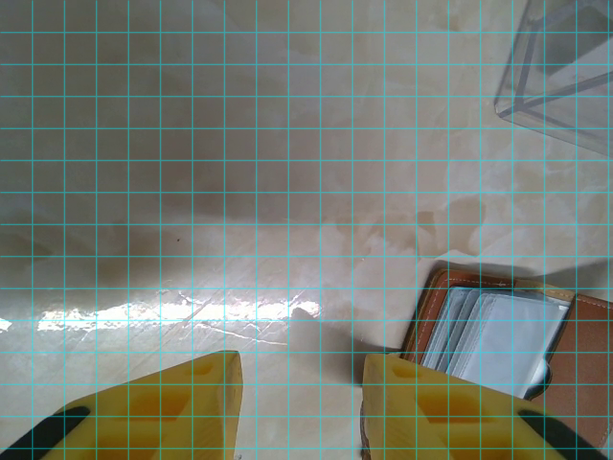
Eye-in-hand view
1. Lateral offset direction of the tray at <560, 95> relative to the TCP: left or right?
right
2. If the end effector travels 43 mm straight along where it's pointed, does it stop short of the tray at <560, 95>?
yep
